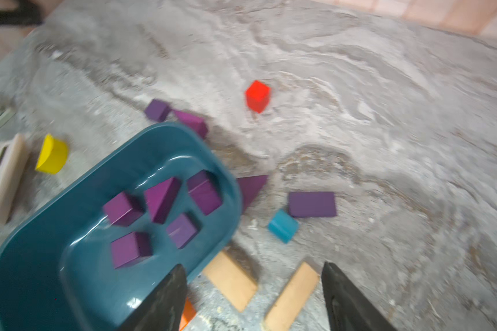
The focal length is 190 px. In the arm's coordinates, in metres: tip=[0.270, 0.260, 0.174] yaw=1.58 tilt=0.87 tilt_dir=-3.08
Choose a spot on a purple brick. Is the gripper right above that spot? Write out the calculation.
Purple brick: at (309, 205)
Spot straight below the gripper: (265, 262)
Error right in the image ≈ 0.059 m
Error up in the image ≈ 0.063 m
Image right, in the arm's axes = (cos(yaw), sin(yaw)) = (cos(1.58), sin(1.58)) = (-0.009, 1.000)
Image up, in the arm's axes = (-sin(yaw), cos(yaw)) = (-1.000, -0.009)
Move = error right × image right + error up × image up = 0.059 × (-0.009, 1.000) + 0.063 × (-1.000, -0.009) = (-0.064, 0.058) m
Target = tip + move = (0.270, 0.260) + (-0.064, 0.058) = (0.206, 0.318) m
Distance to move = √((-0.064)² + 0.058²) = 0.086 m
Lined up (within 0.02 m)? 0.086 ≥ 0.02, so no
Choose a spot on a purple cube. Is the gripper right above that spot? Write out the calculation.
Purple cube: at (132, 249)
Spot straight below the gripper: (265, 262)
Error right in the image ≈ -0.155 m
Error up in the image ≈ 0.011 m
Image right, in the arm's axes = (cos(yaw), sin(yaw)) = (cos(1.58), sin(1.58)) = (-0.009, 1.000)
Image up, in the arm's axes = (-sin(yaw), cos(yaw)) = (-1.000, -0.009)
Move = error right × image right + error up × image up = -0.155 × (-0.009, 1.000) + 0.011 × (-1.000, -0.009) = (-0.010, -0.155) m
Target = tip + move = (0.270, 0.260) + (-0.010, -0.155) = (0.260, 0.105) m
Distance to move = √((-0.010)² + (-0.155)²) = 0.155 m
Lined up (within 0.02 m)? 0.155 ≥ 0.02, so no
